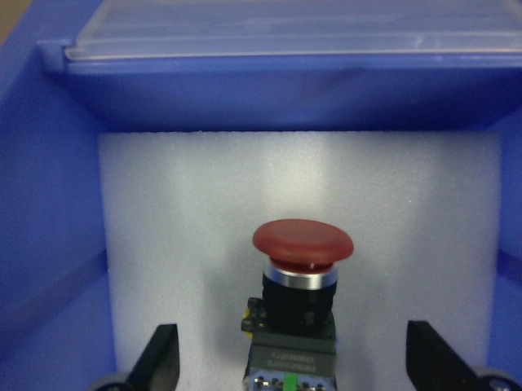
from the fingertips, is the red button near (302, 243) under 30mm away nope
